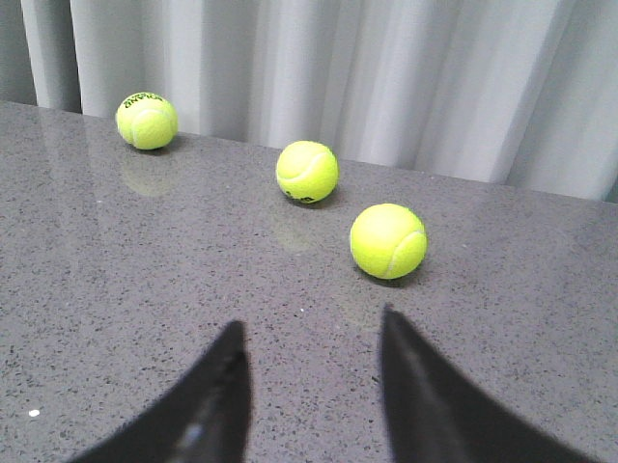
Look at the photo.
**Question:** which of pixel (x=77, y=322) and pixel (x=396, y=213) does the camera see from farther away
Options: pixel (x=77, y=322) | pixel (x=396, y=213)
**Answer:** pixel (x=396, y=213)

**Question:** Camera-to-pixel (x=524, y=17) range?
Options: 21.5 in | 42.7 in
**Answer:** 21.5 in

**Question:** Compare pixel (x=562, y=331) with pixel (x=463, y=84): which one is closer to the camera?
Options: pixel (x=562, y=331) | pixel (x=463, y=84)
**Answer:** pixel (x=562, y=331)

